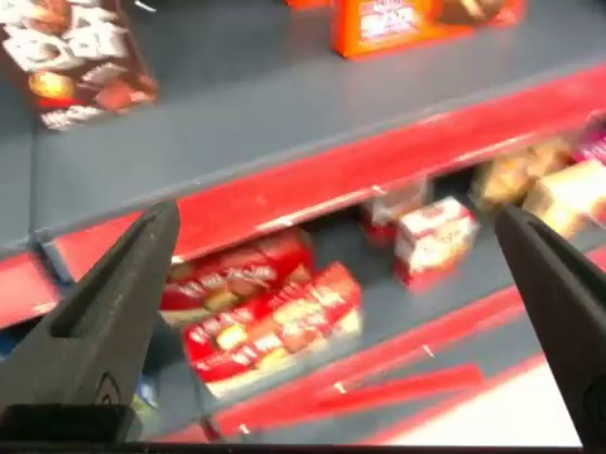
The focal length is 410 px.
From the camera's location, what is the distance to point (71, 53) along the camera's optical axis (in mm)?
290

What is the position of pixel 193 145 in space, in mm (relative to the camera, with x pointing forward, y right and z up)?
(297, -78, 58)

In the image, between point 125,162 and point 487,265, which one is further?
point 487,265

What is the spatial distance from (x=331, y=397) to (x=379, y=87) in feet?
1.56

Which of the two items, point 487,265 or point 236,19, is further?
point 487,265

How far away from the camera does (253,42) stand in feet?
1.27

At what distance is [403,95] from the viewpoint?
0.31 m

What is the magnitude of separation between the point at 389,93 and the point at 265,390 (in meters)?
0.43

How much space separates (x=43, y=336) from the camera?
79 mm

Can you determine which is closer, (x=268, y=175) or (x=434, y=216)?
(x=268, y=175)

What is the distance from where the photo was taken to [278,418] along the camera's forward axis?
59.5 cm

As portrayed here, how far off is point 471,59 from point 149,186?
0.887ft

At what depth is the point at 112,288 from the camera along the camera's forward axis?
0.306 feet

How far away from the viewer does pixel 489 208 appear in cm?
72.5

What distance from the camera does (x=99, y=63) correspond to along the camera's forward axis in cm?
30.1

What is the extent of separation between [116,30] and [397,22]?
21.6cm

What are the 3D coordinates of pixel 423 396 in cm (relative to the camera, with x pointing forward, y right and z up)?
(64.4, 19.1, -26.8)
